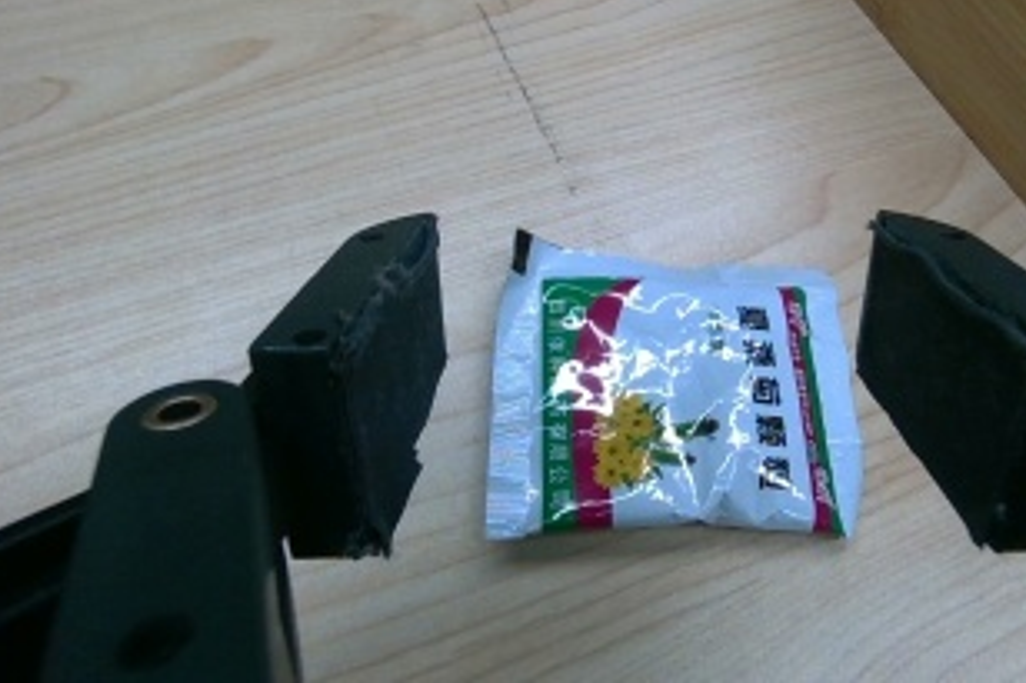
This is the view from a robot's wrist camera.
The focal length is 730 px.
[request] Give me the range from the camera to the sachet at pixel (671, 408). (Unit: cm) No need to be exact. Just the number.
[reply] 16
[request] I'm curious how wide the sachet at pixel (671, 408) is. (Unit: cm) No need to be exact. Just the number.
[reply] 8
